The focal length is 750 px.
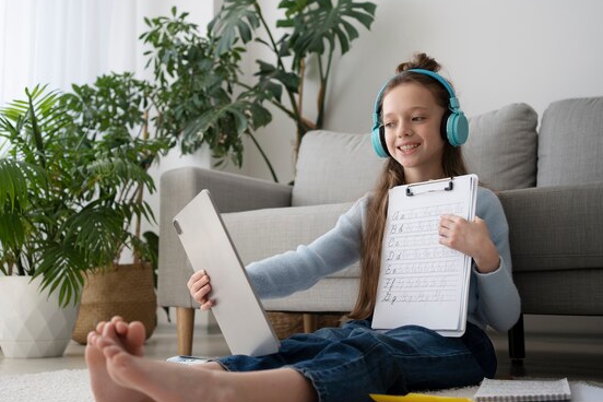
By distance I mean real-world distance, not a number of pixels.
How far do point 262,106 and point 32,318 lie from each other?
60.9 inches

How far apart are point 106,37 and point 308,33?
1.05 metres

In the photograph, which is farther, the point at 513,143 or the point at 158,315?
the point at 158,315

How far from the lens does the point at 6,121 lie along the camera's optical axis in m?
2.55

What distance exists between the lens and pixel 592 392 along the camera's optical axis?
116 cm

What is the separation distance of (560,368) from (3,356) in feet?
5.83

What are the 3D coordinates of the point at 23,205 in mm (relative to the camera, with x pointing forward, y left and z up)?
(2323, 855, -15)

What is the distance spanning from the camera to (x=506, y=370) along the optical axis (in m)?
1.93

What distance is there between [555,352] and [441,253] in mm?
1245

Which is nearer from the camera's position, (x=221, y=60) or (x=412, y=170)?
(x=412, y=170)

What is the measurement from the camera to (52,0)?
3407mm

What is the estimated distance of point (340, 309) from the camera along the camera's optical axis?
2017 millimetres

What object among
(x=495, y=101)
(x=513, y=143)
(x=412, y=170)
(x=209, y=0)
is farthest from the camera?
(x=209, y=0)

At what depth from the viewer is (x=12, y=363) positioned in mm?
2300

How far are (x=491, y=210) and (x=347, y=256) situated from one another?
1.04ft

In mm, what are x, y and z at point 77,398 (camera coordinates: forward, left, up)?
(1383, 411, -362)

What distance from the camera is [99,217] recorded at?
2454 millimetres

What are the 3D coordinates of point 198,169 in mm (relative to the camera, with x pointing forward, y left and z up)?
(2368, 325, 98)

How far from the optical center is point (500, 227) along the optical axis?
1.48 metres

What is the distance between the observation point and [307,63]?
140 inches

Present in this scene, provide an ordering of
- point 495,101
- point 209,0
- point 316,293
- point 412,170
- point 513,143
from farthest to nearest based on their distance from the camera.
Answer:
point 209,0, point 495,101, point 513,143, point 316,293, point 412,170

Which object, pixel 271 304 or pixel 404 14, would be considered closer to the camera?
pixel 271 304

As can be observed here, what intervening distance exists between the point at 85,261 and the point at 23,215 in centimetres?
25
